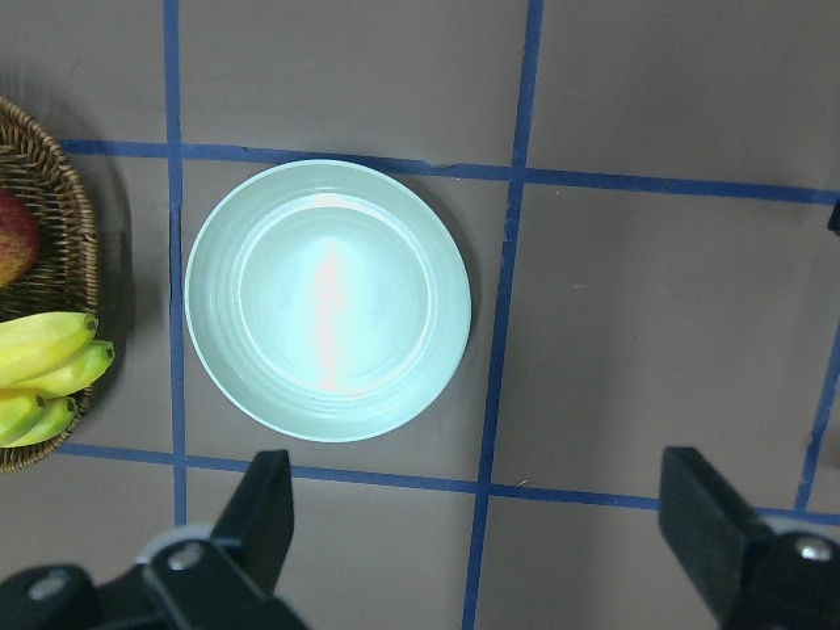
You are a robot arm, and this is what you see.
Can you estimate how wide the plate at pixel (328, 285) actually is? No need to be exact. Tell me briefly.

My estimate is 20 cm.

